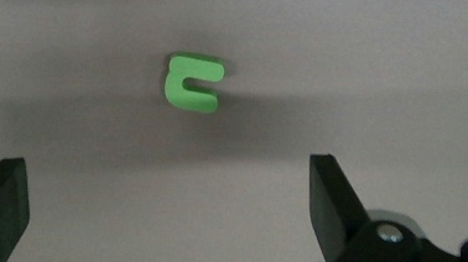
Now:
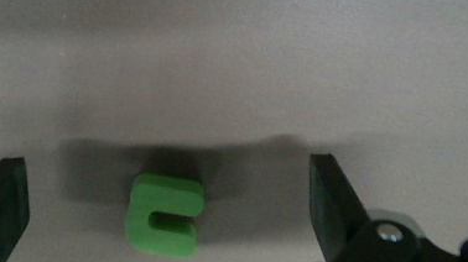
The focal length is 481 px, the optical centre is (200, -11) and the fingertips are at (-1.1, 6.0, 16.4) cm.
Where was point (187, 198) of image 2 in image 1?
[211, 68]
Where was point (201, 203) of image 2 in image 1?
[222, 71]
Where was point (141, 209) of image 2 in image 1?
[177, 75]
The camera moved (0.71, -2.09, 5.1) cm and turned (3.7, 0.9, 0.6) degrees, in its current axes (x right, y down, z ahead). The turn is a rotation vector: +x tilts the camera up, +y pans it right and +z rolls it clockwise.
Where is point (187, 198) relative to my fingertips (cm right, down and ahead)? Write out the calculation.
In image 1: (211, 68)
Lens distortion: small
With the camera's turn undone = (211, 68) rotated by (-3.7, -0.9, -0.6) degrees = (205, 100)
Parallax in y = 100 - 198 = -98 px
Pixels from centre = 100 - (-11) = 111 px
Depth = (focal length · move down - pixels from centre · move ahead) / parallax = (481 · (-2.09) - 111 · 5.1) / (-98) = (-1005.29 - 566.1) / (-98) = -1571.39 / (-98) = 16.0 cm
Right of the camera = (x - centre x) · depth / focal length = (187 - 200) · 16.0 / 481 = -0.4 cm
Down from the camera = (y - centre y) · depth / focal length = (198 - (-11)) · 16.0 / 481 = 7.0 cm
Offset = (right, down, depth) - fingertips = (-0.4, 7.0, 16.0) - (-1.1, 6.0, 16.4) = (0.7, 1.0, -0.4) cm
Would closing now pinch that exact spot? maybe
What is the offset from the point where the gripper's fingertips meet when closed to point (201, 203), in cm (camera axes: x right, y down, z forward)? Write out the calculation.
In image 1: (222, 71)
Lens distortion: small
With the camera's turn undone = (222, 71) rotated by (-3.7, -0.9, -0.6) degrees = (216, 103)
Parallax in y = 103 - 203 = -100 px
Pixels from centre = 103 - (-11) = 114 px
Depth = (focal length · move down - pixels from centre · move ahead) / parallax = (481 · (-2.09) - 114 · 5.1) / (-100) = (-1005.29 - 581.4) / (-100) = -1586.69 / (-100) = 15.9 cm
Right of the camera = (x - centre x) · depth / focal length = (201 - 200) · 15.9 / 481 = 0.0 cm
Down from the camera = (y - centre y) · depth / focal length = (203 - (-11)) · 15.9 / 481 = 7.1 cm
Offset = (right, down, depth) - fingertips = (0.0, 7.1, 15.9) - (-1.1, 6.0, 16.4) = (1.1, 1.1, -0.5) cm
Would closing now pinch that exact spot? maybe
